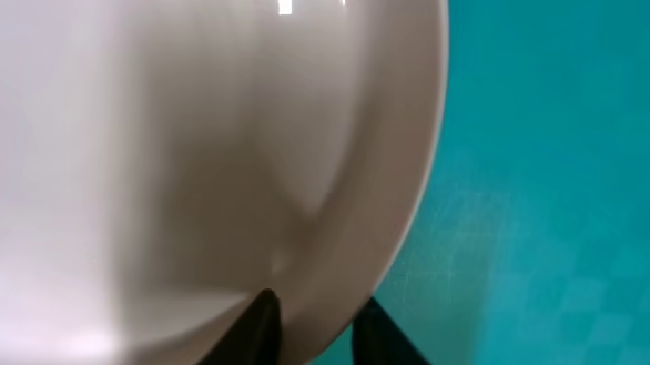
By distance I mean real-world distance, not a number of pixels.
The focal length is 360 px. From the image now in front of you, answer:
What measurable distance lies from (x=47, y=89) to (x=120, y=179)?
0.084ft

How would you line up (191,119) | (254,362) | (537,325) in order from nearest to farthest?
(254,362) < (191,119) < (537,325)

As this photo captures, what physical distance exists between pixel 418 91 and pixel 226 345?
0.07 metres

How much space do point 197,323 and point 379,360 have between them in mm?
58

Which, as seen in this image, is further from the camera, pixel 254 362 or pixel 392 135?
pixel 392 135

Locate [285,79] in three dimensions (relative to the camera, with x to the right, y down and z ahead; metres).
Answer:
(-0.009, -0.024, 0.083)

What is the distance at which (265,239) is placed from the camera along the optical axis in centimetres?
9.4

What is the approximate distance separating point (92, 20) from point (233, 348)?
0.07 m

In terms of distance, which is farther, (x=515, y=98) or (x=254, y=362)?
(x=515, y=98)

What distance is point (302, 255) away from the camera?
93 millimetres

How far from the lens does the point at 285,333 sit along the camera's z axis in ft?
0.29

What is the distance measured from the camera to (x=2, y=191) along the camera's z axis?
8.7 cm

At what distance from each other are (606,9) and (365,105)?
62 millimetres

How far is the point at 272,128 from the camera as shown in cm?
8.6

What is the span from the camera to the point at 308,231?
0.09m

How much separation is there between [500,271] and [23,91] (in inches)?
5.24

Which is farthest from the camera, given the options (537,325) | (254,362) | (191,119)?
(537,325)

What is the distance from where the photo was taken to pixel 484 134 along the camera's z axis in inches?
3.73

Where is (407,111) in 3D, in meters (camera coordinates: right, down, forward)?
(0.019, -0.016, 0.083)

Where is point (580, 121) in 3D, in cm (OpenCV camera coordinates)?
(6.7, -1.6, 9.4)

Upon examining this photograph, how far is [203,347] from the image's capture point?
0.10 m

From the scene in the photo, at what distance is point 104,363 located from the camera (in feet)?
0.33
